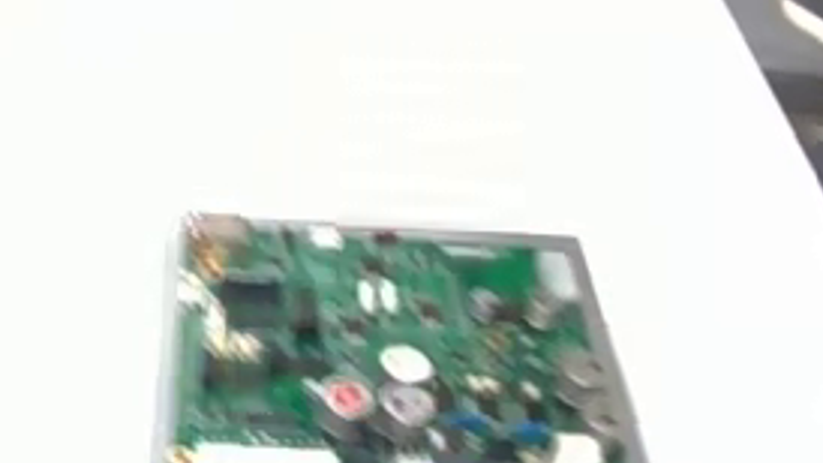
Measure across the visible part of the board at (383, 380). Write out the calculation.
Real size ≈ 18.9 cm
Edge pixels: (166, 370), (625, 393)
Apparent size = √((625 - 166)² + (393 - 370)²) = 460 px
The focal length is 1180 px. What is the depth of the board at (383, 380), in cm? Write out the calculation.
Depth = focal length · real size / apparent size = 1180 · 18.9 / 460 = 48.5 cm
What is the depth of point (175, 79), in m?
0.86
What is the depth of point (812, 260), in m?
0.79
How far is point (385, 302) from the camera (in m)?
0.51
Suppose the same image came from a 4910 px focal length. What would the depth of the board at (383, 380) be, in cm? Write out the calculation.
Depth = focal length · real size / apparent size = 4910 · 18.9 / 460 = 201.7 cm
